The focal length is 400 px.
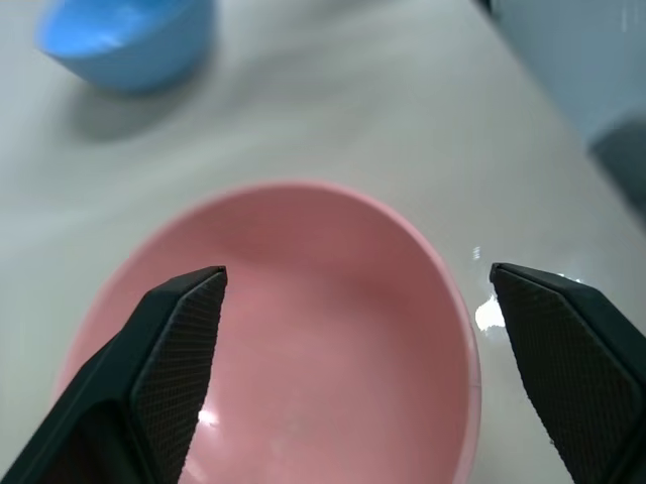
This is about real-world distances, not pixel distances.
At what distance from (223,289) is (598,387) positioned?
0.262ft

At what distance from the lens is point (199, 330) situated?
81 mm

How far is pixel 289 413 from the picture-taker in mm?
165

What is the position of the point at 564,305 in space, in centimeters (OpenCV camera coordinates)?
(4.4, 1.1, 7.1)

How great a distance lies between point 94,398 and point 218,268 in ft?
0.161

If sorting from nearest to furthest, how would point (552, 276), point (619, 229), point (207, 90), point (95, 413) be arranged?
1. point (95, 413)
2. point (552, 276)
3. point (619, 229)
4. point (207, 90)

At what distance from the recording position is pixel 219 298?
0.097 meters

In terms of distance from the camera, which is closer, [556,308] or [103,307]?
[556,308]

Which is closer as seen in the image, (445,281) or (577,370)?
(577,370)

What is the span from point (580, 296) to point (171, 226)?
0.150m

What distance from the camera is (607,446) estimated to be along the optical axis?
0.062 meters

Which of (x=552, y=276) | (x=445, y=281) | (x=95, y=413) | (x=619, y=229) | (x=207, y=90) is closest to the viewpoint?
(x=95, y=413)

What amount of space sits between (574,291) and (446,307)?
51 millimetres

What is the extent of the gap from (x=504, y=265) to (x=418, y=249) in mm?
36

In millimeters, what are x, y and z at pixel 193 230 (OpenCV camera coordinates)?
(-56, -6, 171)

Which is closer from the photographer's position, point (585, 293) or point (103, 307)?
point (585, 293)

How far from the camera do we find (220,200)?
0.167 m

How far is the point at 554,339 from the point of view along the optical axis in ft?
0.243

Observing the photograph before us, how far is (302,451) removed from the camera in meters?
0.158

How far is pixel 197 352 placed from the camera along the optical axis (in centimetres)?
7.9

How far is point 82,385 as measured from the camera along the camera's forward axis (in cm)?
5.8

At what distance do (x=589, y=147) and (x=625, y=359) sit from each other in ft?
0.632

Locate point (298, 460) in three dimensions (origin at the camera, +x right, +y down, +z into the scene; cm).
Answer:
(-1.0, 8.6, 15.7)
